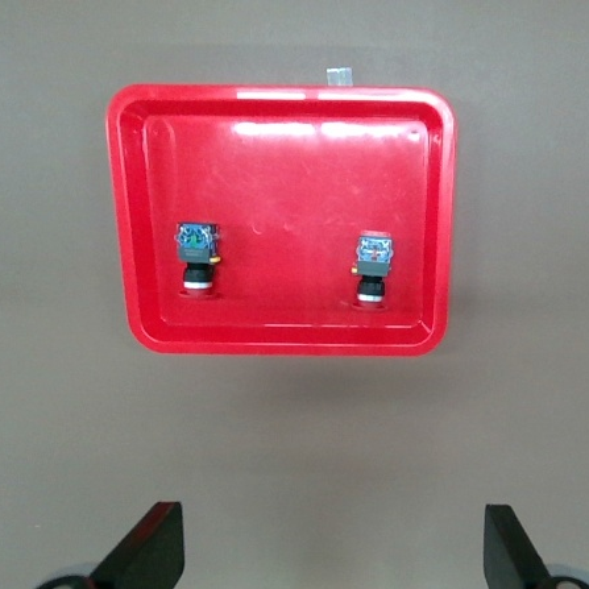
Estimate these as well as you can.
(1) Before approaching the red tray at <298, 170>, how far must I move horizontally and vertically to be lined up? Tell me briefly.
Solution: It needs 6.0 cm left and 18.4 cm up.
